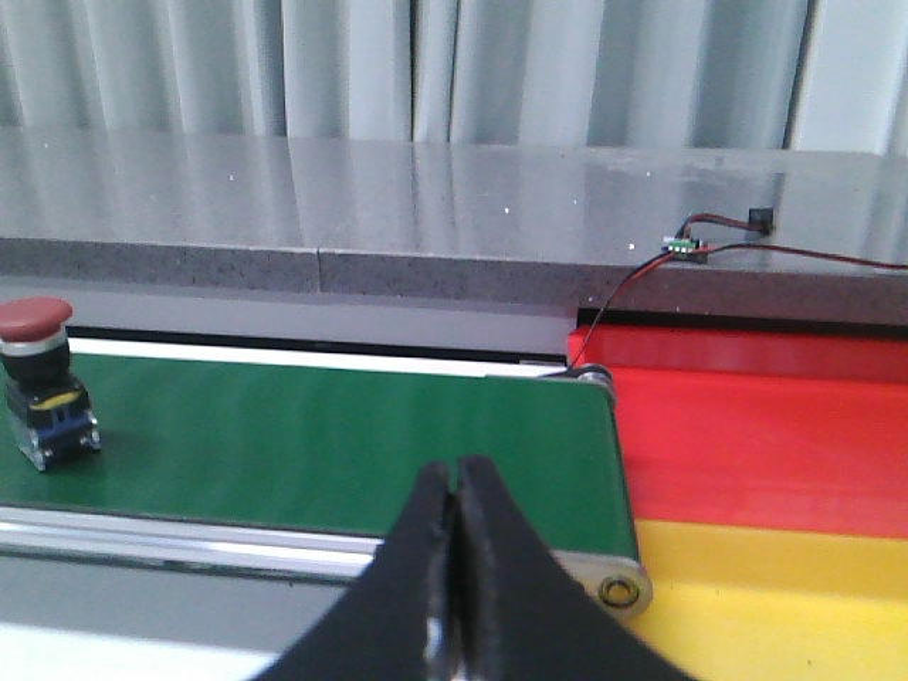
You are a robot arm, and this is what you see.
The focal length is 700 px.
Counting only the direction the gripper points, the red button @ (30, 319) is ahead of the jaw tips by 20.9 centimetres.
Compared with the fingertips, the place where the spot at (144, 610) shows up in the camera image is lower.
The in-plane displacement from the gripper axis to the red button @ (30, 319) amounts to 19.9 centimetres left and 4.2 centimetres down.
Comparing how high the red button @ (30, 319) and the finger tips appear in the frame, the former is higher.
